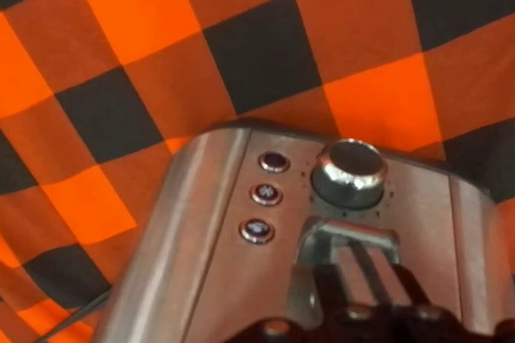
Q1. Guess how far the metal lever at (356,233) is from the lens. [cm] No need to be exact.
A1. 19 cm

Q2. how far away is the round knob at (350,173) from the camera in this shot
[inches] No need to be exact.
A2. 8 in

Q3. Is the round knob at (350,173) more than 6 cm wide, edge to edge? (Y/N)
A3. N

